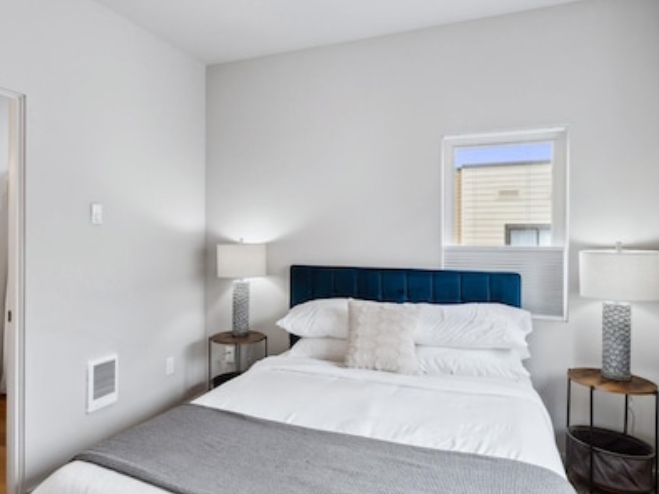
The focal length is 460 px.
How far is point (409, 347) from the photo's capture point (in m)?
2.49

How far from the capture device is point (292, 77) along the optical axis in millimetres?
3395

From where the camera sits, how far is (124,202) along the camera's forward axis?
9.45ft

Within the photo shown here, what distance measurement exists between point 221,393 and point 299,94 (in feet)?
7.23

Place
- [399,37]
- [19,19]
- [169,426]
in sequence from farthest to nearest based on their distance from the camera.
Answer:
[399,37]
[19,19]
[169,426]

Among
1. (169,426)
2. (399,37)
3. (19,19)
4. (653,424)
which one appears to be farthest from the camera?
(399,37)

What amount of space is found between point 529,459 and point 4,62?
283 centimetres

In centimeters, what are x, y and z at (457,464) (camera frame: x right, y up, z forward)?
(42, -71, 153)

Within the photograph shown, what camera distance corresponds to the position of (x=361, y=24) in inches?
117

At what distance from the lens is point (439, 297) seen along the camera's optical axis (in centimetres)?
297

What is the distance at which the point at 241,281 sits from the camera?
11.3 feet

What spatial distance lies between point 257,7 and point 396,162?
1.31 m

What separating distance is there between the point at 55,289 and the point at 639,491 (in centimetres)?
312

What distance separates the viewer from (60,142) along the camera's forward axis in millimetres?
2440

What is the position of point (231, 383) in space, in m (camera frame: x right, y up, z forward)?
(-0.52, -0.71, 2.37)

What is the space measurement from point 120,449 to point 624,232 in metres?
2.75

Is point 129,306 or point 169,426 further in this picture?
point 129,306

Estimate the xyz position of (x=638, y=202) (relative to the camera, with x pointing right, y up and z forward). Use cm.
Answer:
(173, 25, 265)

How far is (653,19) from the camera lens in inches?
103

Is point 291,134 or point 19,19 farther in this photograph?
point 291,134

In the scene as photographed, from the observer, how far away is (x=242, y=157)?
140 inches

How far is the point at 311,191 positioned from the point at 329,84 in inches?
30.6

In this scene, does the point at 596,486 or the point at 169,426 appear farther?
the point at 596,486
